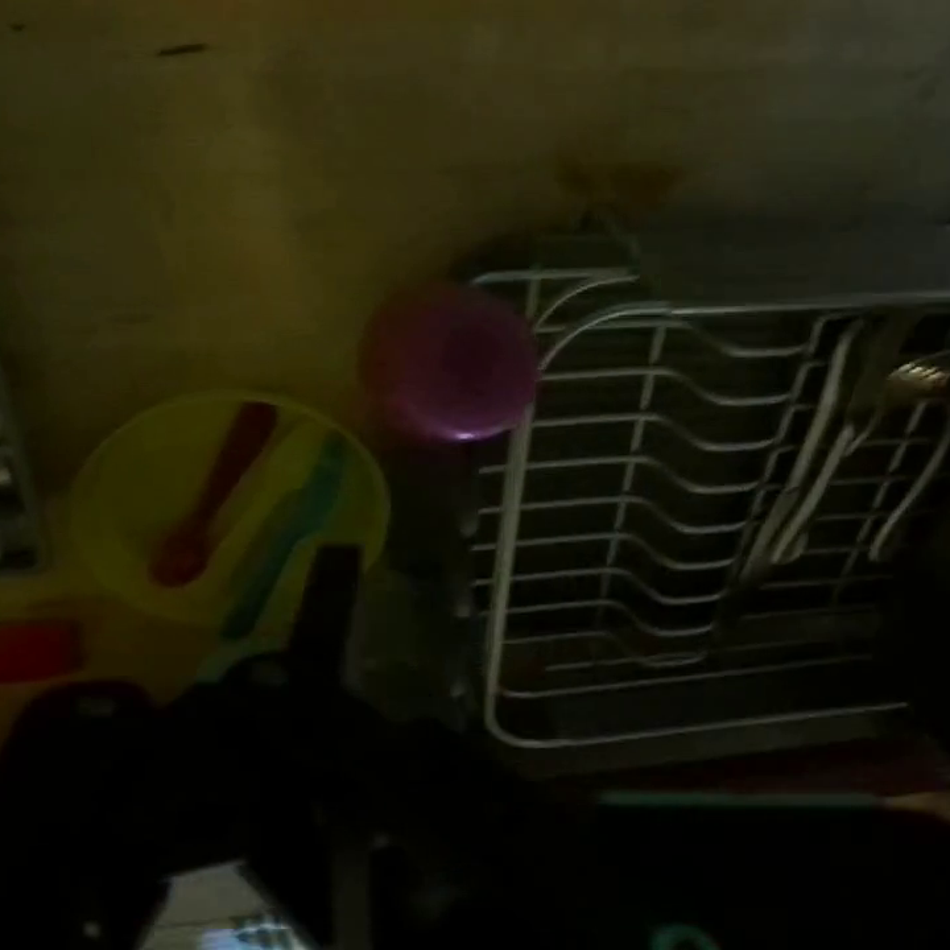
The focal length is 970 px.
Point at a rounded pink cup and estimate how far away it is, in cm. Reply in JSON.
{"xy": [450, 364], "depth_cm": 38.8}
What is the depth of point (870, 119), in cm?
49.2
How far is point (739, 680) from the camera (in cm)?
69.9
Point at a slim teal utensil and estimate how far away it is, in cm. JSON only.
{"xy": [294, 531], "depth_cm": 59.6}
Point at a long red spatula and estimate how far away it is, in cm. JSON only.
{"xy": [0, 653], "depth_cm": 63.0}
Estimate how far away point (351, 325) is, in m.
0.521
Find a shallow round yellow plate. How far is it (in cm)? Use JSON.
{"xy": [106, 515], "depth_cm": 57.3}
